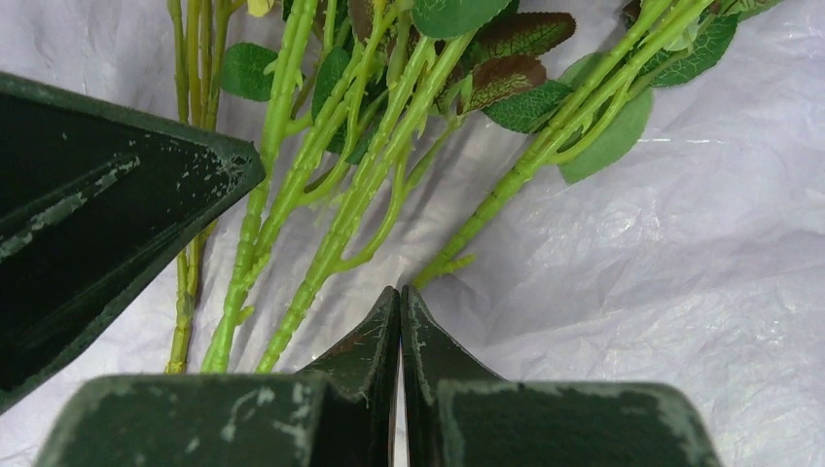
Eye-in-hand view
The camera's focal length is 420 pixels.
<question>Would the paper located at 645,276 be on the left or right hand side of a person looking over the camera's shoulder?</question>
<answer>right</answer>
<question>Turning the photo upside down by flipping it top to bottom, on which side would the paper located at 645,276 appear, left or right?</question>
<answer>right</answer>
